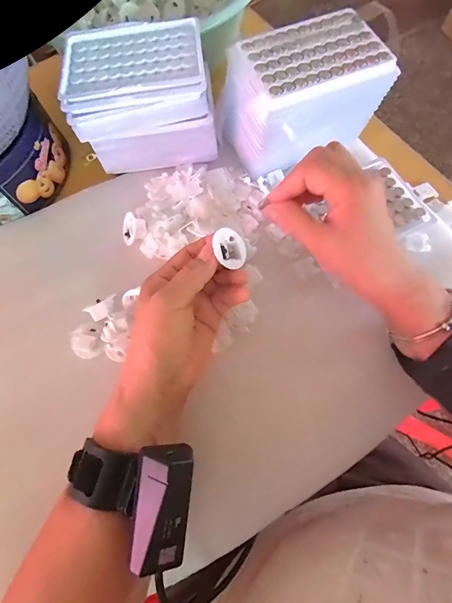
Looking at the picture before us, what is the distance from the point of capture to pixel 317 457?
30.2cm

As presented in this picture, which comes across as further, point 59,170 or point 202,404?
point 59,170

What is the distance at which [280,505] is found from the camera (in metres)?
0.279

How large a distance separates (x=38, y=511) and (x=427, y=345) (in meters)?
0.339

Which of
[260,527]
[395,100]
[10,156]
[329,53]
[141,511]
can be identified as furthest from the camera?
[395,100]

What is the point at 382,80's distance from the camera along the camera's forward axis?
298 millimetres

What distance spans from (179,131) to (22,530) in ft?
1.237

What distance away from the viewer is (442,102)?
1.369 meters

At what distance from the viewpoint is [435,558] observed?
7.90 inches

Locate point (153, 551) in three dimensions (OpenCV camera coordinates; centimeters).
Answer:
(-4.2, 14.5, 19.2)

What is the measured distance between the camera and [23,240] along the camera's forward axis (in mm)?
347

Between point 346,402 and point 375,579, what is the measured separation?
0.462ft

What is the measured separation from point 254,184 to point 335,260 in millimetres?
148

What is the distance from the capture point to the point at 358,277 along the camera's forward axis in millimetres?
245

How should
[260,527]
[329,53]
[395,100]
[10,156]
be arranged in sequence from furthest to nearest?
1. [395,100]
2. [10,156]
3. [329,53]
4. [260,527]

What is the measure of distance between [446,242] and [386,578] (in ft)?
0.937

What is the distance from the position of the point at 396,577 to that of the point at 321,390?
0.148 metres

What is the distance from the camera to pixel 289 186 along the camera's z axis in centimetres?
24.8

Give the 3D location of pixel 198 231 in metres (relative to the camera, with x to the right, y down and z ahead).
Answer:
(-0.027, -0.070, 0.331)

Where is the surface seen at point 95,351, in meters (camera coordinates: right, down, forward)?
(-0.118, 0.046, 0.299)

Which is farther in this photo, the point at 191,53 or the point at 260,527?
the point at 191,53

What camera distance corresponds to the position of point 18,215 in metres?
0.359

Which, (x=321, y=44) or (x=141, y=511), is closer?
(x=141, y=511)
